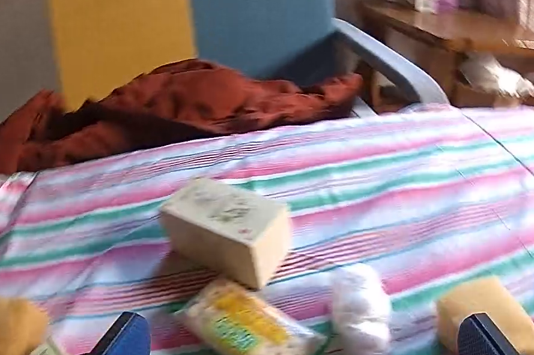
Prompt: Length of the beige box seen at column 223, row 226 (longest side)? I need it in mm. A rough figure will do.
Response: About 108 mm.

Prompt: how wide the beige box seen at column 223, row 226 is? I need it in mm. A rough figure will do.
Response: About 70 mm.

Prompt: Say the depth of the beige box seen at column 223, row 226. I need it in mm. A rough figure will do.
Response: About 272 mm.

